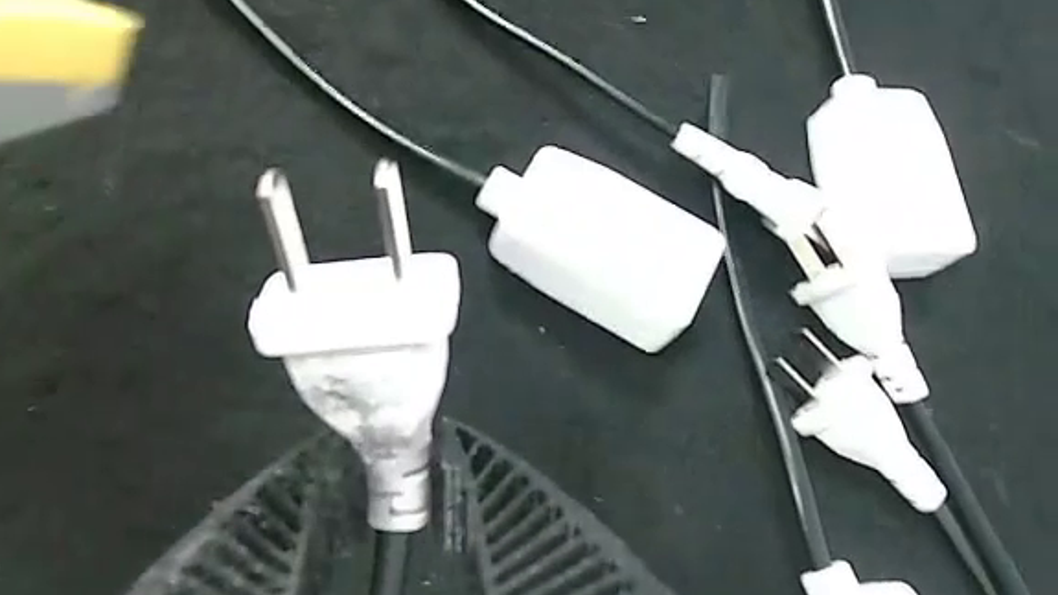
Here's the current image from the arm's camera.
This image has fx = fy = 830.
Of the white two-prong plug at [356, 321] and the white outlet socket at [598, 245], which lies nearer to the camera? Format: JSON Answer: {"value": "white two-prong plug"}
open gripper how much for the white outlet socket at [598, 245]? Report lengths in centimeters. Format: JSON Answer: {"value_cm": 3.3}
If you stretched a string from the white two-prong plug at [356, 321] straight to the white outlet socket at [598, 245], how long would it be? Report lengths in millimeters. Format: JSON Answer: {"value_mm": 101}
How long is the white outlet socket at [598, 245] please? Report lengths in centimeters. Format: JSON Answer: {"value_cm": 5.7}
